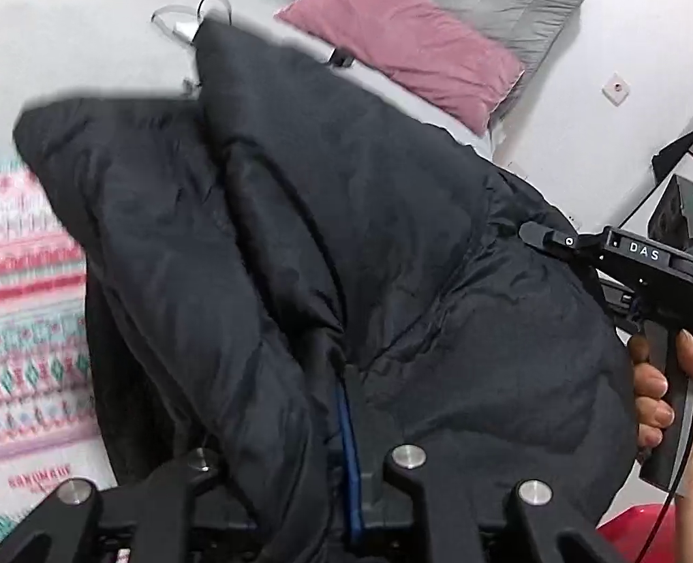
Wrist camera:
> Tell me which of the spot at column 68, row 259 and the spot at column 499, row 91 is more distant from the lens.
the spot at column 499, row 91
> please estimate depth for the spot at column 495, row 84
approx. 114.5 centimetres
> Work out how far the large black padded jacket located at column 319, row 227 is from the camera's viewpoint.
approx. 13.2 centimetres
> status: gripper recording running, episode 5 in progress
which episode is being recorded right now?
it's recording episode 5.
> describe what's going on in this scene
a bulky black padded item, probably a jacket, is bunched up in front of the camera, with dark gripper parts along the bottom. a hand on the right holds a black device marked das that reaches the fabric. behind it are pillows, a pale wall and a colourful patterned cloth.
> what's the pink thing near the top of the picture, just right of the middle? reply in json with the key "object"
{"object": "pillow"}
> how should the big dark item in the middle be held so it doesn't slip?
grip a thick fold firmly
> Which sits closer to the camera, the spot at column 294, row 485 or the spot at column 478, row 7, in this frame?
the spot at column 294, row 485
